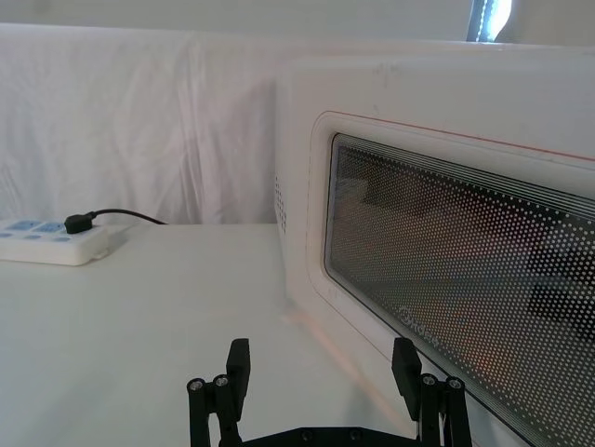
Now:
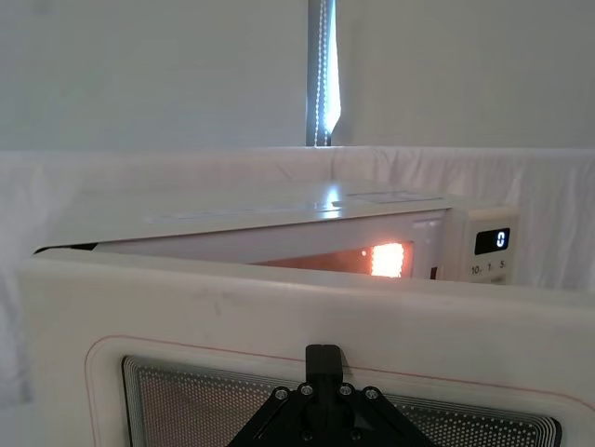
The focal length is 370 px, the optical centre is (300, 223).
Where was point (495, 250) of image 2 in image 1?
out of view
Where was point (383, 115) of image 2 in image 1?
[561, 18]
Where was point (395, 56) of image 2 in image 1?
out of view
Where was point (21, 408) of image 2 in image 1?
[227, 227]
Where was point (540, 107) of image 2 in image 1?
out of view
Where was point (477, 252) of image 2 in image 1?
out of view
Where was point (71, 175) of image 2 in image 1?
[270, 54]
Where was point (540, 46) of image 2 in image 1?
out of view
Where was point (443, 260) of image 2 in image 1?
out of view
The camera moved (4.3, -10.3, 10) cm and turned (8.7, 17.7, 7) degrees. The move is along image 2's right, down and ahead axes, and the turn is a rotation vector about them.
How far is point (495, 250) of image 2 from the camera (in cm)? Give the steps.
In image 1: out of view, so can't triangulate
Depth by eye ≈ 37.7 cm
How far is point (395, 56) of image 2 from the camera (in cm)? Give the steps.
In image 1: out of view, so can't triangulate
Depth by eye ≈ 89.3 cm
